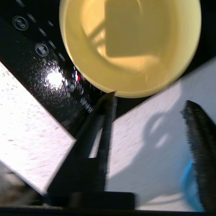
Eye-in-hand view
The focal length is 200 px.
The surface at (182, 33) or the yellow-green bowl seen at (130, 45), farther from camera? The yellow-green bowl seen at (130, 45)
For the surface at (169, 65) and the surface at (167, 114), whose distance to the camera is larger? The surface at (167, 114)
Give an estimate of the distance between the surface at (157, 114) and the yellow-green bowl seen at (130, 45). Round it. Approx. 11 centimetres
